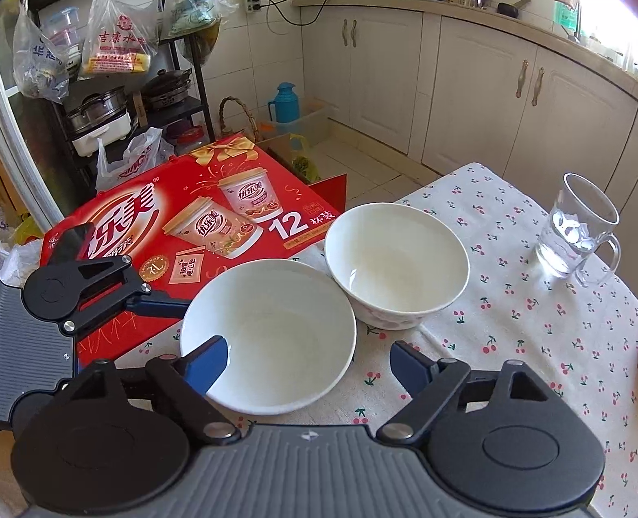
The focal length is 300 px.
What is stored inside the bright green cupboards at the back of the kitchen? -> The cupboards are off-white, not green, and closed, so their contents are not visible.
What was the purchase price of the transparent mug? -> The photo cannot show that.
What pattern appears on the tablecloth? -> Small red cherry-like motifs on white.
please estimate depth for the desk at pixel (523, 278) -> 26.8 centimetres
